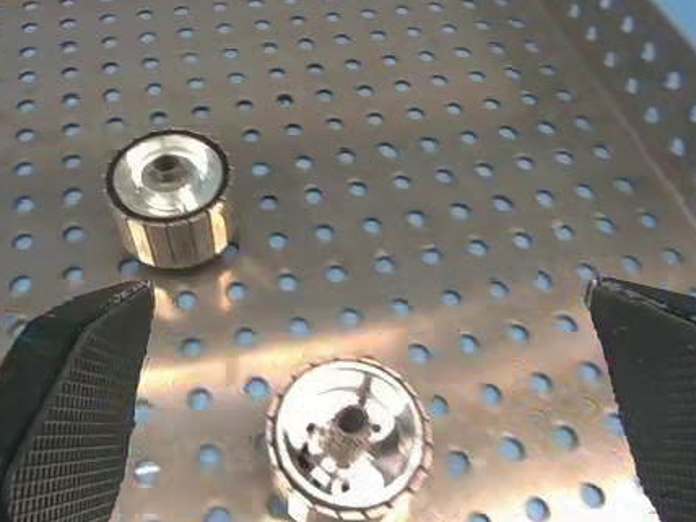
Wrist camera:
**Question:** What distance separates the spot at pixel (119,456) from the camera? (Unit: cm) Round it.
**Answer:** 9 cm.

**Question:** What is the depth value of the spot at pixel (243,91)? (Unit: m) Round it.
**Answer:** Its depth is about 0.25 m.

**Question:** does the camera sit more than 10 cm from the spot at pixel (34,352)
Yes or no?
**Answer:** no

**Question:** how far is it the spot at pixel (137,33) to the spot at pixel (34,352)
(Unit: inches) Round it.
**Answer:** ~9 in

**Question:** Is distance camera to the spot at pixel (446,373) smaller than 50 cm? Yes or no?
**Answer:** yes

